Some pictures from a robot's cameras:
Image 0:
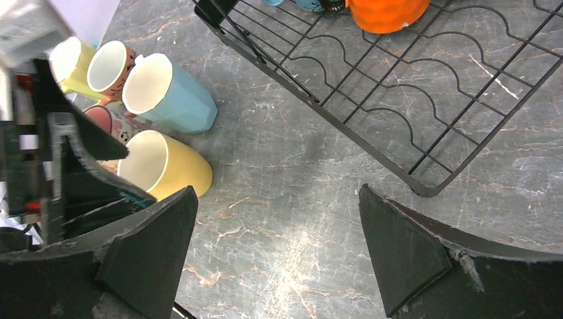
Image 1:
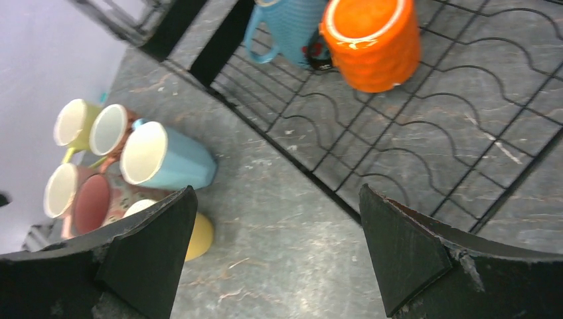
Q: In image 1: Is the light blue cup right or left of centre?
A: left
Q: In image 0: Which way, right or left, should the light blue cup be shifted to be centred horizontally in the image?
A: right
